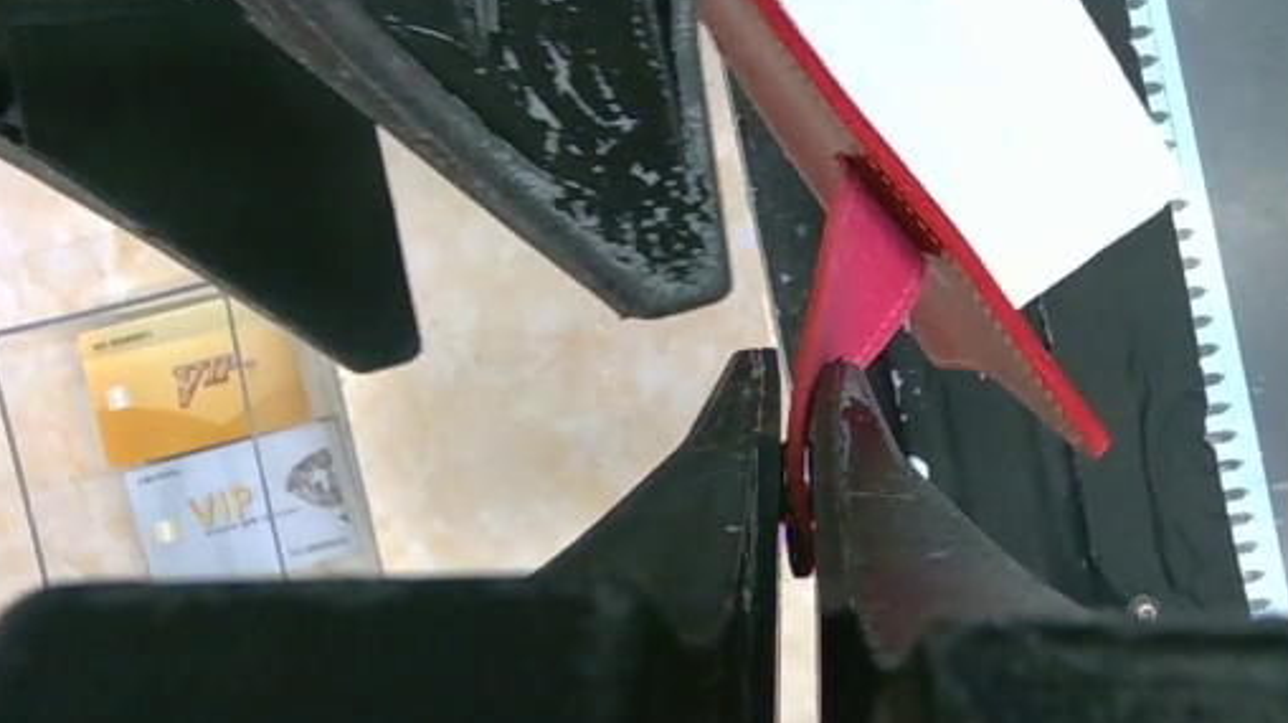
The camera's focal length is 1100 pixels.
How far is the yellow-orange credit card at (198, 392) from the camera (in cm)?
42.6
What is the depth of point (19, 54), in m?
0.15
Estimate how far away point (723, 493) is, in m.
0.10
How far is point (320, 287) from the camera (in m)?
0.17
